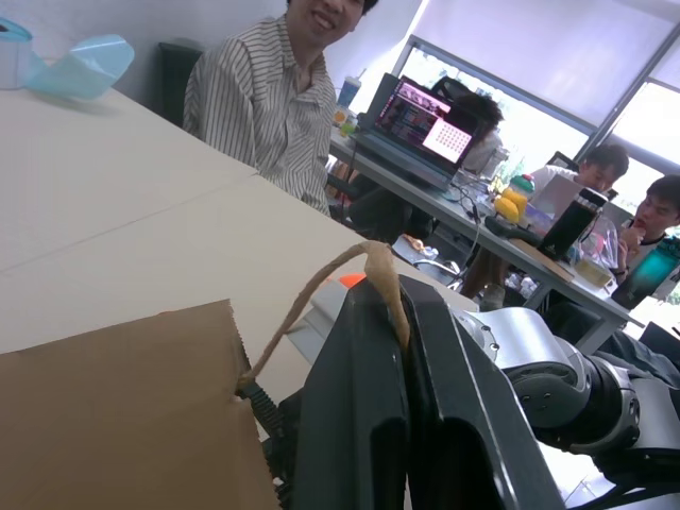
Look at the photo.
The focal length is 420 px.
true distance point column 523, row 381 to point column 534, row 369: 1 centimeter
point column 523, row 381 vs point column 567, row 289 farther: Point column 567, row 289
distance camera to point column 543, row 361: 24 centimeters
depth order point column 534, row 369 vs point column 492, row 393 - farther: Point column 534, row 369
